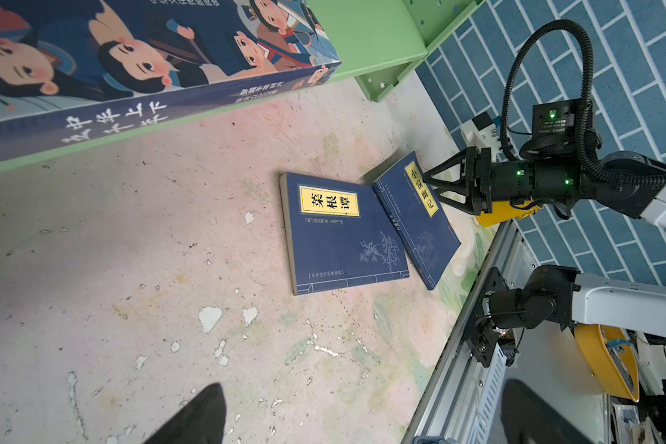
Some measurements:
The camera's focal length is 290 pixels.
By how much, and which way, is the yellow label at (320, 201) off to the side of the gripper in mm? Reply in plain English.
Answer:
The lateral move that lines the hand up with the yellow label at (320, 201) is 48 mm to the left.
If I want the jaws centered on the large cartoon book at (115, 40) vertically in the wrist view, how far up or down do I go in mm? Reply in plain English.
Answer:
In end-effector coordinates, the vertical delta from the gripper's pointing axis to the large cartoon book at (115, 40) is 100 mm up.
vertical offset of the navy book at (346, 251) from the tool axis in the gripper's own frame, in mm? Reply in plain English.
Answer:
The up/down offset of the navy book at (346, 251) from the tool axis, in gripper coordinates, is 101 mm down.
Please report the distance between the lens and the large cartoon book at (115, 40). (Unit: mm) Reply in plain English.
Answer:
Seen from the camera, the large cartoon book at (115, 40) lies at a depth of 132 mm.
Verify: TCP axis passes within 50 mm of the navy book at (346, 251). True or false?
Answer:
false
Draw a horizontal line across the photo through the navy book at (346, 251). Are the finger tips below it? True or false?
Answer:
True.
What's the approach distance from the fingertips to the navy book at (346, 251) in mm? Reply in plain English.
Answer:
In the gripper's forward direction, the gap from the tips to the navy book at (346, 251) measures 252 mm.
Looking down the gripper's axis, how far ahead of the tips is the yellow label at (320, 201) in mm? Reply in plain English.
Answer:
The approach depth from the fingertips to the yellow label at (320, 201) is about 272 mm.
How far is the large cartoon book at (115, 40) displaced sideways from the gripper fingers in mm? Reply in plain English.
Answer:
In the left-right direction, the large cartoon book at (115, 40) is displaced from the claw by 111 mm to the left.
